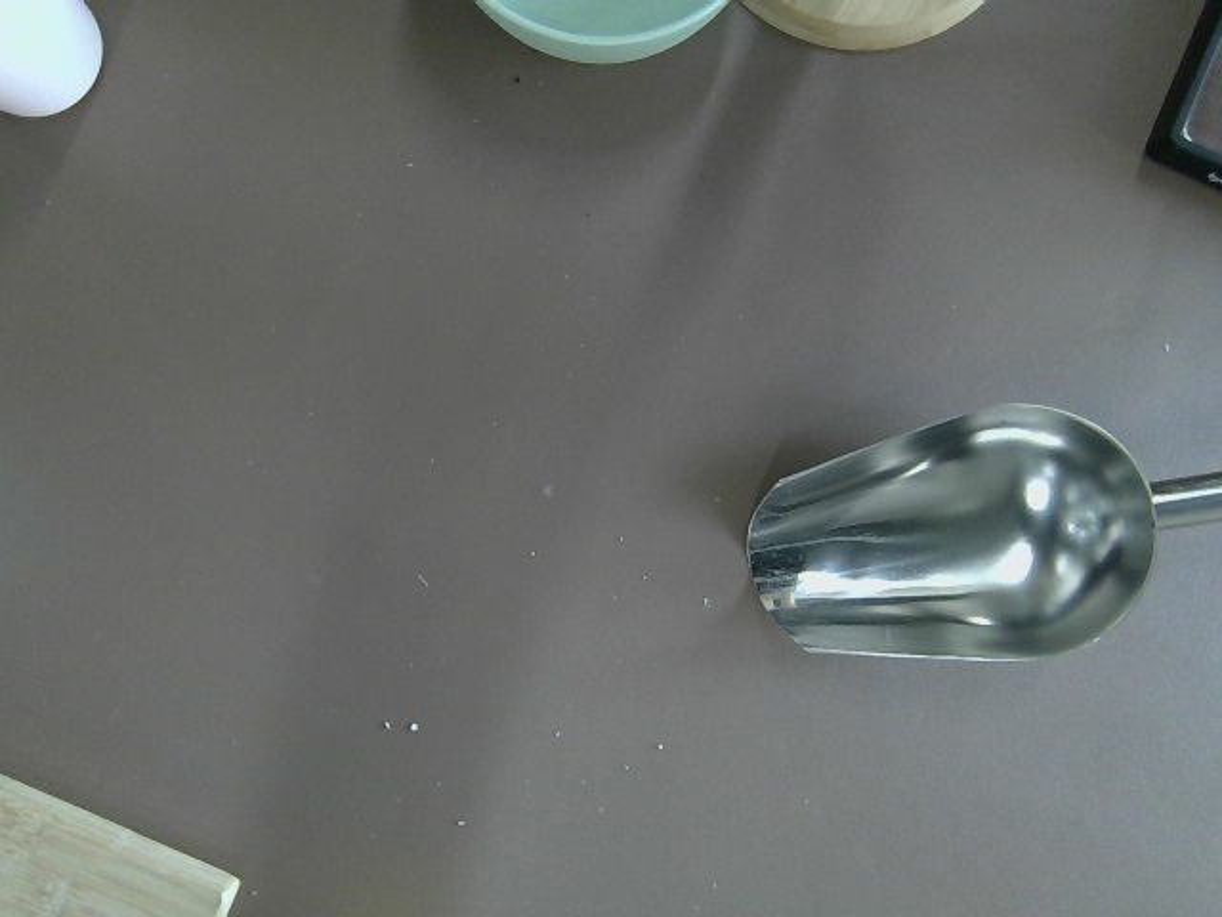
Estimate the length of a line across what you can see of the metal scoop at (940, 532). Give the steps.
True span ≈ 15.1 cm
Endpoints: (749, 532), (1154, 532)
Span in pixels = 1154 − 749 = 405 px
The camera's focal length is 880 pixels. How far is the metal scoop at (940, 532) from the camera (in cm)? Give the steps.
Depth = focal length × true span / span in pixels = 880 × 15.1 / 405 = 32.8 cm
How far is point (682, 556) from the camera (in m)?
0.370
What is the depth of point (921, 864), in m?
0.368
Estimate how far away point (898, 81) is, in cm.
37.8
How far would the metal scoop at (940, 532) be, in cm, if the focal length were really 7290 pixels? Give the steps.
Depth = focal length × true span / span in pixels = 7290 × 15.1 / 405 = 271.8 cm
